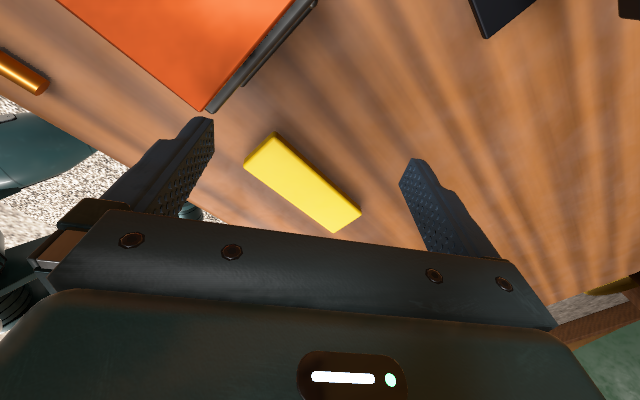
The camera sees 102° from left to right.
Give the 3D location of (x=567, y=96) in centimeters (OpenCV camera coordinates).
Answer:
(25.6, -10.7, 27.0)

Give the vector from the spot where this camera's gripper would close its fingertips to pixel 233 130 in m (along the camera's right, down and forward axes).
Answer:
(-0.083, -0.043, 0.109)

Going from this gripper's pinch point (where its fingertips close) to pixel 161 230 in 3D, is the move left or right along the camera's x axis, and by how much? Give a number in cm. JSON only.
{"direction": "left", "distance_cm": 3.3}

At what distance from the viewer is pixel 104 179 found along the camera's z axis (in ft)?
3.763

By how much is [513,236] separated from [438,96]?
29.6 cm

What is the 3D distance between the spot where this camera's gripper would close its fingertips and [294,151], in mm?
121

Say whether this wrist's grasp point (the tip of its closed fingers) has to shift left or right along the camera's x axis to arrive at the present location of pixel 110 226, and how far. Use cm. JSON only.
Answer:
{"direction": "left", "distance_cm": 4.3}

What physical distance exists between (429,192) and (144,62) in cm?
15.5

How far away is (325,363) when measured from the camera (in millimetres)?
44

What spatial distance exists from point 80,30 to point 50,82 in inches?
2.23

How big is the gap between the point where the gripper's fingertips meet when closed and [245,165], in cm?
13.7

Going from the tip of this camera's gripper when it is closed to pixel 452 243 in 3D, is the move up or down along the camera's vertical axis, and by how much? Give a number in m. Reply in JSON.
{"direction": "down", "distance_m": 0.044}

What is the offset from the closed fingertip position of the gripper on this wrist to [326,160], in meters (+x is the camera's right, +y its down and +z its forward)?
(0.010, -0.018, 0.141)

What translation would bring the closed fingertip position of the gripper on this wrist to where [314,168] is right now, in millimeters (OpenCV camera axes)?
(-3, -8, 134)

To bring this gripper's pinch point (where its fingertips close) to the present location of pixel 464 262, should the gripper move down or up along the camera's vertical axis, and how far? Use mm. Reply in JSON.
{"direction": "down", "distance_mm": 44}

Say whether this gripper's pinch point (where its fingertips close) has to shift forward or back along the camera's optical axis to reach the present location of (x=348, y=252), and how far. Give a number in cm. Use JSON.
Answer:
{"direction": "back", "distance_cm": 8.4}

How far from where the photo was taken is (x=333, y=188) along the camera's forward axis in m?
0.298

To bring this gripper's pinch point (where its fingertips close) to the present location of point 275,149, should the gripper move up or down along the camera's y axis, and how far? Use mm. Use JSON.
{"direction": "up", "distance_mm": 24}

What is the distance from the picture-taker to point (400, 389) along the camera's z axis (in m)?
0.044

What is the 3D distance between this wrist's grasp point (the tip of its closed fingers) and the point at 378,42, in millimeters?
139
